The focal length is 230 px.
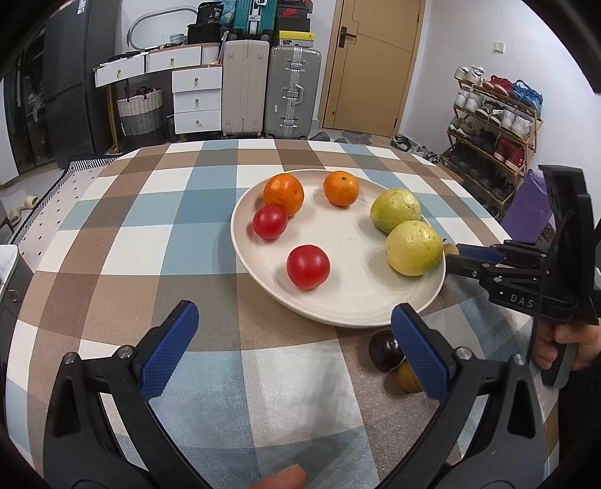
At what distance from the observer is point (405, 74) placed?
2.200m

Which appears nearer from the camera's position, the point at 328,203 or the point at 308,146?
the point at 328,203

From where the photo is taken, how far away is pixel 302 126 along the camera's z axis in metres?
1.826

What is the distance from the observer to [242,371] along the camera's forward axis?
118 millimetres

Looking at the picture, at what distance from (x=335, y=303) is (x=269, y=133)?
6.266 feet

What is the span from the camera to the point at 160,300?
0.472 feet

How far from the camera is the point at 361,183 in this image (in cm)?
26.2

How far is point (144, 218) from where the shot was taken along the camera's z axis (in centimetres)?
20.6

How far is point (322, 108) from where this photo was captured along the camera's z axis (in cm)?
242.6

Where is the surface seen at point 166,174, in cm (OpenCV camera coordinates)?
(-17.6, -8.5, 27.6)

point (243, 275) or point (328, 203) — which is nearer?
point (243, 275)

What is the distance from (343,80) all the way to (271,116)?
1.230m

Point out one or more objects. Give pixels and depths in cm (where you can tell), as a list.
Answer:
- dark fruit (384,350): 12.0 cm
- shoe rack (492,124)

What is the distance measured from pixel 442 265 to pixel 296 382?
0.148 meters

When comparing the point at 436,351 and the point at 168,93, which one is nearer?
the point at 436,351

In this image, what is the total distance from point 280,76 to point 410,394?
1.954m

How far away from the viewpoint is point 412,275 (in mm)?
173

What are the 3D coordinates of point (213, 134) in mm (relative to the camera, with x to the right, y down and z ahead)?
(-693, -879, 1768)
